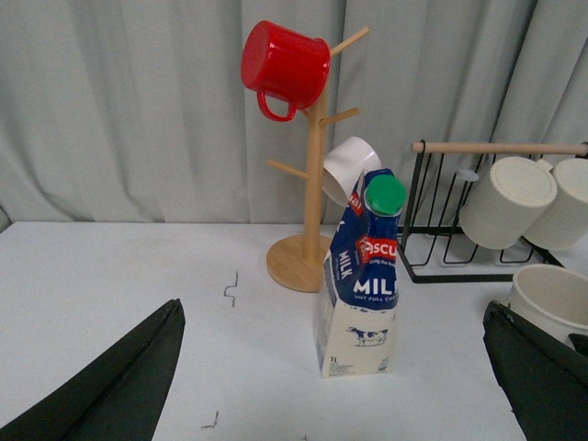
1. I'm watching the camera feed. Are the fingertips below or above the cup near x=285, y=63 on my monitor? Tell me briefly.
In the shot, the fingertips are below the cup near x=285, y=63.
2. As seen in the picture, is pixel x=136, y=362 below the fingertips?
Yes.
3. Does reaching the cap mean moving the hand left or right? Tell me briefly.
right
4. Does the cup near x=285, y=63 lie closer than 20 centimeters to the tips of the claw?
No
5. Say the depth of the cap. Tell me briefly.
27.9 centimeters, roughly.
